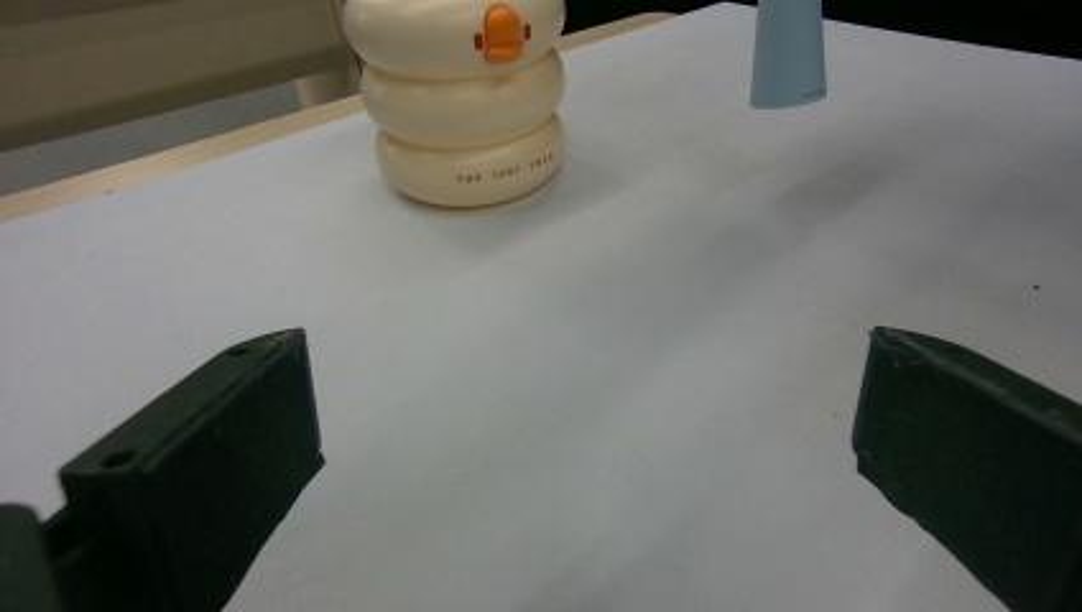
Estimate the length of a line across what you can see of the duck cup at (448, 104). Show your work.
Real size ≈ 9.5 cm
Endpoints: (363, 104), (560, 104)
Size in the image = 560 − 363 = 197 px
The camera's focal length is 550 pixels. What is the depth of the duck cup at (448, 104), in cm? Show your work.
Distance = focal length × real size / size in the image = 550 × 9.5 / 197 = 26.5 cm
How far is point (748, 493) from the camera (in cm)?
16.1
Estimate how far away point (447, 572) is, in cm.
14.6
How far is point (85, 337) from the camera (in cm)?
22.1
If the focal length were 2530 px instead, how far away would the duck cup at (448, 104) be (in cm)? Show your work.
Distance = focal length × real size / size in the image = 2530 × 9.5 / 197 = 122.0 cm
